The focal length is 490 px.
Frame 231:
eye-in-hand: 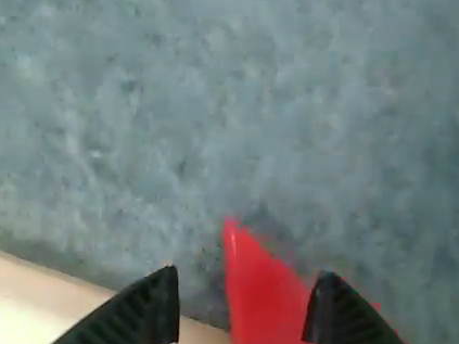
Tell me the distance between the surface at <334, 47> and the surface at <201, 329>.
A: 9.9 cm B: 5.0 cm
A: 9.9 cm
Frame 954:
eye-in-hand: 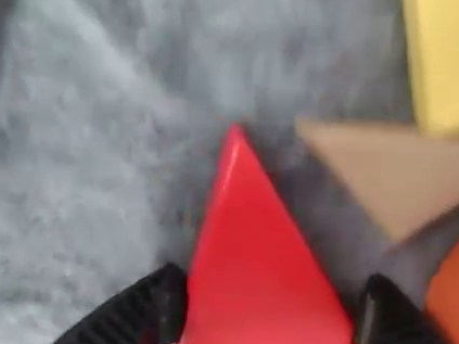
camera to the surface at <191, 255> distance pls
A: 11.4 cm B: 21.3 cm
A: 11.4 cm
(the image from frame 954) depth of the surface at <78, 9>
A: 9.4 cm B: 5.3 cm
A: 9.4 cm
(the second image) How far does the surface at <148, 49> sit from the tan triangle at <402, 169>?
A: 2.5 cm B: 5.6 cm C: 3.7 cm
B: 5.6 cm
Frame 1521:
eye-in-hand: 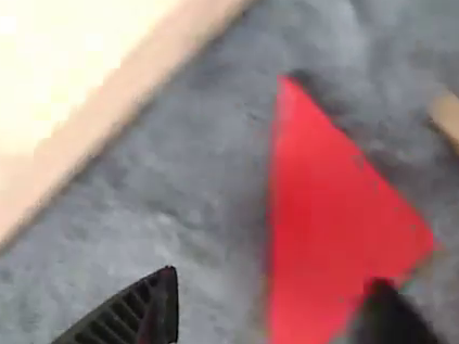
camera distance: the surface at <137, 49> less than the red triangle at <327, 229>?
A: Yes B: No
A: Yes
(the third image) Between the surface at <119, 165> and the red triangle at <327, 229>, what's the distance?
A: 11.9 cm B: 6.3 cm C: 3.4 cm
B: 6.3 cm
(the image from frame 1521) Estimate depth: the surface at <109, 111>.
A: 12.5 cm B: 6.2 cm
A: 12.5 cm
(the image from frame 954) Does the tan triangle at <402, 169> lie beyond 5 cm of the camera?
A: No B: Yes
B: Yes
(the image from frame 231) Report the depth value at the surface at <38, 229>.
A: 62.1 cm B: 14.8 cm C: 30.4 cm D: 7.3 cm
B: 14.8 cm
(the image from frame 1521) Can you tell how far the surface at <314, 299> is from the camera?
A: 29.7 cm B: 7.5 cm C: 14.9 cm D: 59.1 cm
C: 14.9 cm
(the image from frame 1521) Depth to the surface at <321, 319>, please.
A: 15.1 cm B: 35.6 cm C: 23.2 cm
A: 15.1 cm
